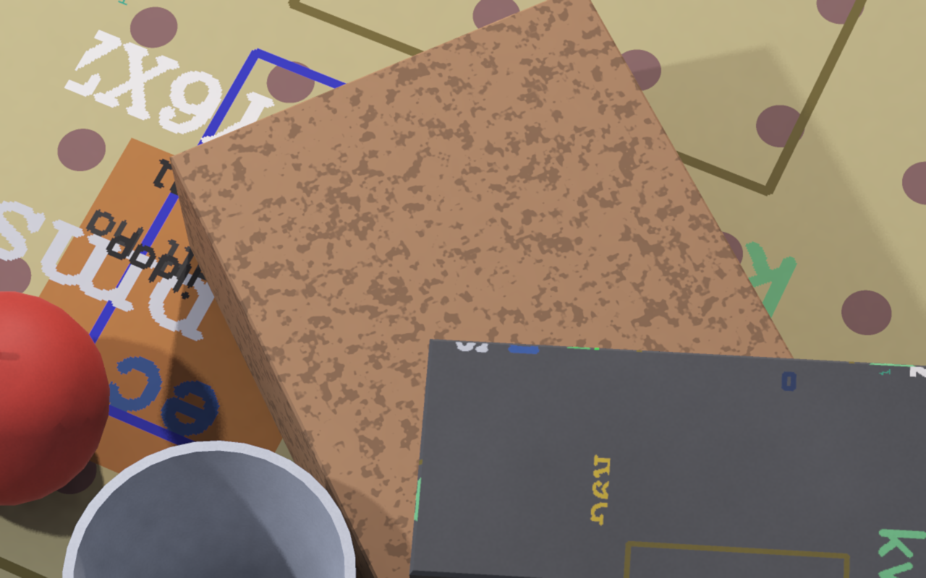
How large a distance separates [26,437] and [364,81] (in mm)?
150

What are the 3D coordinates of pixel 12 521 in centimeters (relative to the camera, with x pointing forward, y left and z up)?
(102.5, 13.8, -7.1)

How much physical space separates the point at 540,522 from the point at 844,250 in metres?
0.361

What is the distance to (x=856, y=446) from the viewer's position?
0.724 m

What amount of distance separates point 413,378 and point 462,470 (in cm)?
25.3

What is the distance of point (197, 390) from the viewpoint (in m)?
1.043

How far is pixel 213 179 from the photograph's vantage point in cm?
100.7

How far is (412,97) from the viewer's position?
1.017 meters

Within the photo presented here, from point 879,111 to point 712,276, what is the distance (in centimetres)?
12.2

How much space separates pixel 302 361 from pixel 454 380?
250 millimetres

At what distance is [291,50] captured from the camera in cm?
109.6

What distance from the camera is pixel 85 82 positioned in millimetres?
1093

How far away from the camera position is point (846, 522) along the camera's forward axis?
71.6 centimetres

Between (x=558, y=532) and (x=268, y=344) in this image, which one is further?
(x=268, y=344)

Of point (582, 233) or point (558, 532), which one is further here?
point (582, 233)

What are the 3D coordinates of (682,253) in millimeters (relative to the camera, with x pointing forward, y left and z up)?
(991, -65, 10)

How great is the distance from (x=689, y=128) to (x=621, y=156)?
78 mm

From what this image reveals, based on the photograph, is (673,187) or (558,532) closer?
(558,532)

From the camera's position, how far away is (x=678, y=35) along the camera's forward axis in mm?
1094

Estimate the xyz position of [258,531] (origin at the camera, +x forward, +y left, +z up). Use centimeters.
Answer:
(97.9, 6.0, -7.1)

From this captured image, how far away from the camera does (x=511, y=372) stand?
73.4cm
